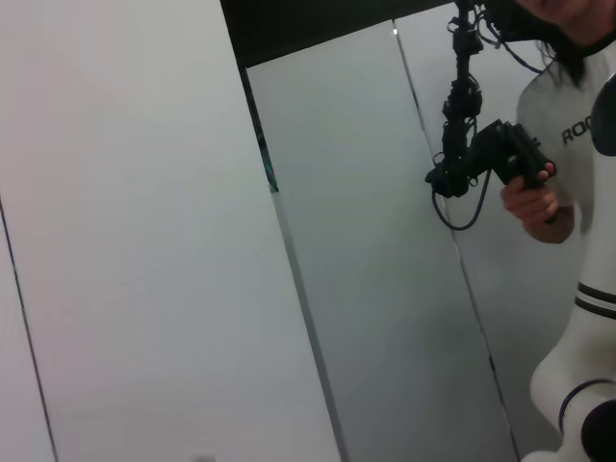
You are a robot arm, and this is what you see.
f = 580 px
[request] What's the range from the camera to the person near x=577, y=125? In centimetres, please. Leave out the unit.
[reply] 100.3
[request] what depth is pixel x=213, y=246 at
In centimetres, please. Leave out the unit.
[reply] 86.3
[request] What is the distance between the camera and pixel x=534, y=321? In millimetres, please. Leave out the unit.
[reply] 1363
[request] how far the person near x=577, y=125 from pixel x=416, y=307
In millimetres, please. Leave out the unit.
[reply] 542
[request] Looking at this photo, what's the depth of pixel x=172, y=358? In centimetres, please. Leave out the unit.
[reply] 84.1
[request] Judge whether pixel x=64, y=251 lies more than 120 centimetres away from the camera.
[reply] no
